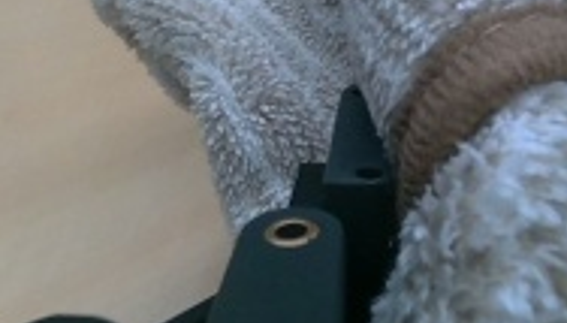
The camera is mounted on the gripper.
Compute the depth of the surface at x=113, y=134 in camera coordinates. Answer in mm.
220 mm.
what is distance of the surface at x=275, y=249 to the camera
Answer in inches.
3 in.
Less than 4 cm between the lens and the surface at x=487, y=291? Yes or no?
No.
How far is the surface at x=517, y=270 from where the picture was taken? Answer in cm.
6 cm.
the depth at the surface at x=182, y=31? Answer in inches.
5 in.
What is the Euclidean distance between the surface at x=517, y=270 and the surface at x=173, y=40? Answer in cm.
8 cm.
